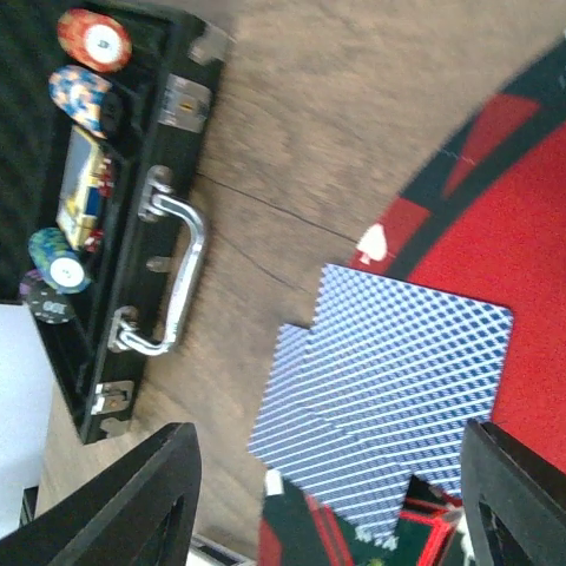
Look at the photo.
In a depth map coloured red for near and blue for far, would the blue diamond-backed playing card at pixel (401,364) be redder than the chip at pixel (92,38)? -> Yes
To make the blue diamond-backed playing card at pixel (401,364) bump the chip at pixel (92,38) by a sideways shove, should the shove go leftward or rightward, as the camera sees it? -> Leftward
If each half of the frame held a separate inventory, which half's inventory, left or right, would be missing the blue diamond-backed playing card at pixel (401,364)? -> Left
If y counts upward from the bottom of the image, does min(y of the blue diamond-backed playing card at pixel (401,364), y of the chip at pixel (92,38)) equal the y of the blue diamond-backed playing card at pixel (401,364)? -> Yes
